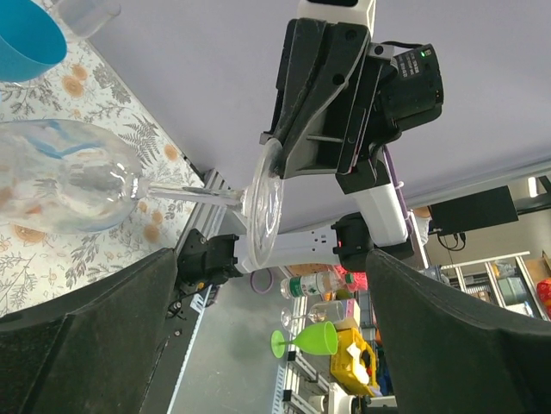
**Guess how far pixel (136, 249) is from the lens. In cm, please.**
64cm

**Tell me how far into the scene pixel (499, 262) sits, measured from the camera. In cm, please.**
402cm

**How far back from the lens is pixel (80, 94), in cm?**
62cm

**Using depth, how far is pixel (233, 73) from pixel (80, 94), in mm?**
307mm

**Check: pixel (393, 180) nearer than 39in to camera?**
Yep

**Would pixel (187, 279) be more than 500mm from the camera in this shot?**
Yep

